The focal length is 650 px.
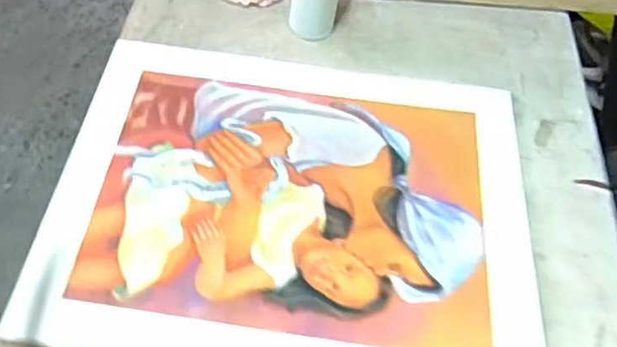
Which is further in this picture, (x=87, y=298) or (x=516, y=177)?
(x=516, y=177)

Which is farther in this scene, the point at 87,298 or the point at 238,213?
the point at 238,213

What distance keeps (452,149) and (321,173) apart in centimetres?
19.3

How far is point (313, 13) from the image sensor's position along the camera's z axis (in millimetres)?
967

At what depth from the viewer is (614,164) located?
1.65m

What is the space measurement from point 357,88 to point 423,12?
22.6 cm

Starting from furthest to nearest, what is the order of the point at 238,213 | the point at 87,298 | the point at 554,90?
the point at 554,90 > the point at 238,213 > the point at 87,298

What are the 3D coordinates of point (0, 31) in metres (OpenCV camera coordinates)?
(-1.026, -0.473, 2.101)

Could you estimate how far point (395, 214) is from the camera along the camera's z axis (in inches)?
32.76

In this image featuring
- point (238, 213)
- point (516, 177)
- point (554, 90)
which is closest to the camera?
point (238, 213)

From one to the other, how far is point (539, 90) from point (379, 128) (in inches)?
10.24

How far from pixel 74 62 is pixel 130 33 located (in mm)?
1174

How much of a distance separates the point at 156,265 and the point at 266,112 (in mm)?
285

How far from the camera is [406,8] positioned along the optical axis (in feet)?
3.67

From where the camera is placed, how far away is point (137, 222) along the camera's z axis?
0.78m

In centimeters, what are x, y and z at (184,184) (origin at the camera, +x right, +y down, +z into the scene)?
(-16.1, 1.5, 82.6)

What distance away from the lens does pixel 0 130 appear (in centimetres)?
184.0

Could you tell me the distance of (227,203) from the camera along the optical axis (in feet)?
2.68

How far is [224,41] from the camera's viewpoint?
1.02 meters

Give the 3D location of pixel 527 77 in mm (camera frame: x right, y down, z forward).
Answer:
(327, -143, 1016)

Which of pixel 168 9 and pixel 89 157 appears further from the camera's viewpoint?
pixel 168 9

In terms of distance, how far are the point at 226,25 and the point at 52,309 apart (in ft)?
1.77

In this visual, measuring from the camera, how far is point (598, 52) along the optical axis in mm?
1773
